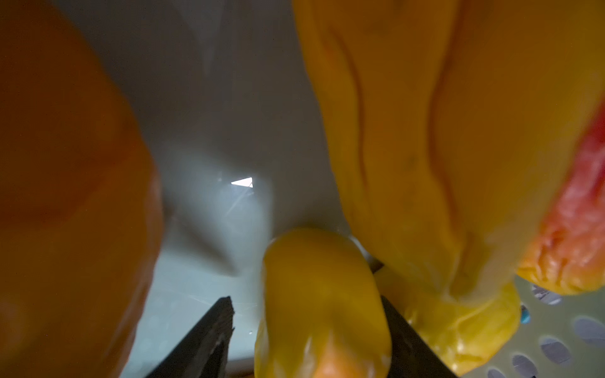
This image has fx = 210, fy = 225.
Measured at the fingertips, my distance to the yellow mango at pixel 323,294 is 32 millimetres.
